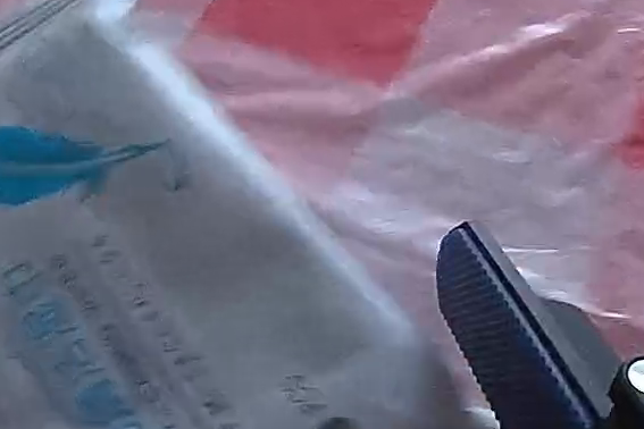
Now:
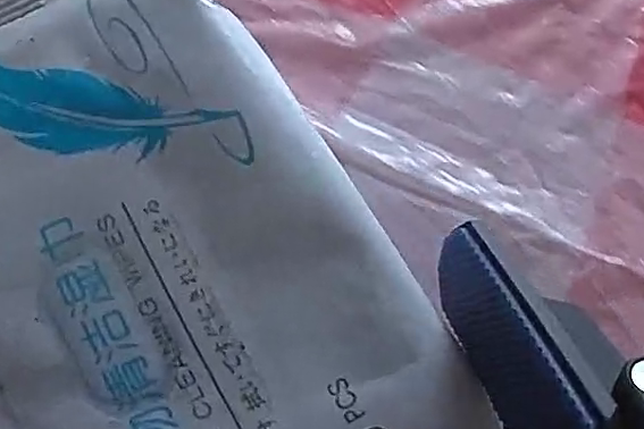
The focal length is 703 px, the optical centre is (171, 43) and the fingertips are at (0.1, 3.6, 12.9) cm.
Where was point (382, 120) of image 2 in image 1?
[379, 188]
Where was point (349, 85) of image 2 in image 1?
[346, 154]
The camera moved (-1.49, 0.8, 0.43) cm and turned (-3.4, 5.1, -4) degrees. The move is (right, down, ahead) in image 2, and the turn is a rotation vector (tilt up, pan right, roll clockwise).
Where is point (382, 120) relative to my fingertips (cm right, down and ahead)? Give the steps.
Same point in image 1: (379, 188)
Lens distortion: small
Corrected for the turn = (379, 188) rotated by (3.4, -5.1, 4) degrees = (302, 154)
Disparity in x = 302 - 382 = -80 px
Pixels from centre = 302 - 171 = 131 px
Depth = (focal length · move right - pixels from centre · move ahead) / disparity = (703 · (-1.49) - 131 · 0.43) / (-80) = (-1047.47 - 56.33) / (-80) = -1103.8 / (-80) = 13.8 cm
Right of the camera = (x - centre x) · depth / focal length = (382 - 171) · 13.8 / 703 = 4.1 cm
Down from the camera = (y - centre y) · depth / focal length = (120 - 43) · 13.8 / 703 = 1.5 cm
From the fingertips = (right, down, depth) - fingertips = (4.1, 1.5, 13.8) - (0.1, 3.6, 12.9) = (4.0, -2.1, 0.9) cm
Between the fingers? maybe
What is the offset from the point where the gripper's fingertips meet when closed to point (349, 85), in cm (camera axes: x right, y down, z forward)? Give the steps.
Same point in image 1: (346, 154)
Lens distortion: small
Corrected for the turn = (346, 154) rotated by (3.4, -5.1, 4) degrees = (273, 120)
Disparity in x = 273 - 349 = -76 px
Pixels from centre = 273 - 171 = 102 px
Depth = (focal length · move right - pixels from centre · move ahead) / disparity = (703 · (-1.49) - 102 · 0.43) / (-76) = (-1047.47 - 43.86) / (-76) = -1091.33 / (-76) = 14.4 cm
Right of the camera = (x - centre x) · depth / focal length = (349 - 171) · 14.4 / 703 = 3.6 cm
Down from the camera = (y - centre y) · depth / focal length = (85 - 43) · 14.4 / 703 = 0.9 cm
From the fingertips = (right, down, depth) - fingertips = (3.6, 0.9, 14.4) - (0.1, 3.6, 12.9) = (3.5, -2.7, 1.5) cm
Between the fingers? no
